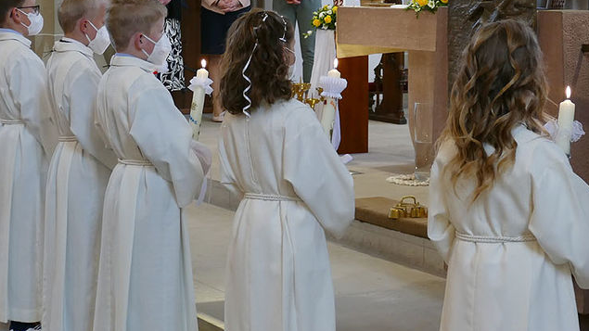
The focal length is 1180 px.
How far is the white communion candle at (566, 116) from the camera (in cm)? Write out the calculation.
Endpoints: (570, 87), (564, 152)
Real size ≈ 16.0 cm
Size in the image = √((570 − 564)² + (152 − 87)²) = 65 px
Depth = focal length × real size ÷ size in the image = 1180 × 16.0 ÷ 65 = 290.5 cm
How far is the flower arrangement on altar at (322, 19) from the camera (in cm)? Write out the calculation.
Endpoints: (310, 20), (336, 20)
Real size ≈ 16.8 cm
Size in the image = 336 − 310 = 26 px
Depth = focal length × real size ÷ size in the image = 1180 × 16.8 ÷ 26 = 762.5 cm
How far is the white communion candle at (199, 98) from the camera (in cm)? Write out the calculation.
Endpoints: (201, 61), (197, 139)
Real size ≈ 23.7 cm
Size in the image = √((201 − 197)² + (139 − 61)²) = 78 px
Depth = focal length × real size ÷ size in the image = 1180 × 23.7 ÷ 78 = 358.5 cm
